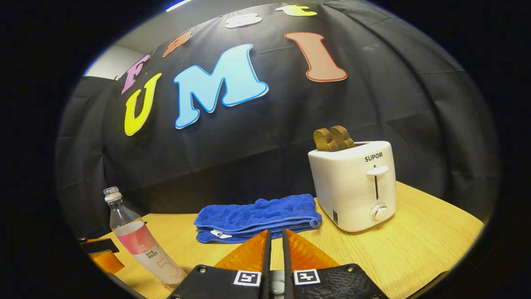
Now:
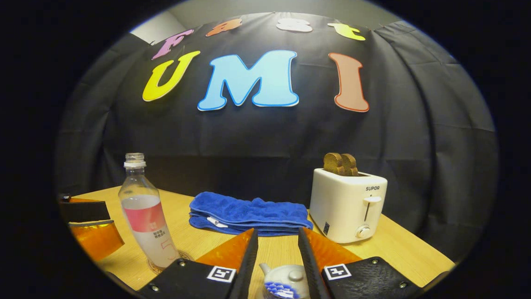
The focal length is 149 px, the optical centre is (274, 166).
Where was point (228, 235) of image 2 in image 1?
[233, 245]
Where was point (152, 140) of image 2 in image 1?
[148, 169]
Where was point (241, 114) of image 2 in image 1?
[217, 120]
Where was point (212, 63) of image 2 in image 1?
[175, 80]
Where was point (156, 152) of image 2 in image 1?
[154, 180]
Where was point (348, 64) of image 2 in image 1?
[309, 39]
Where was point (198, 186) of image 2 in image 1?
[202, 201]
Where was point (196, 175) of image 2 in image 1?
[196, 191]
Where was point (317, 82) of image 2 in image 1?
[282, 65]
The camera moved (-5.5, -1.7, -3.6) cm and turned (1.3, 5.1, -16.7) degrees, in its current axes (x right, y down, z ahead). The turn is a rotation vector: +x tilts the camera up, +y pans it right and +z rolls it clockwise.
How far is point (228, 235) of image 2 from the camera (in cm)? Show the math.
Match in image 1: (233, 245)
Lens distortion: too large to triangulate
Depth ≈ 28.7 cm
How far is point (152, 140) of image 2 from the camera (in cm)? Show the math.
Match in image 1: (148, 169)
Lens distortion: too large to triangulate
Depth ≈ 47.0 cm
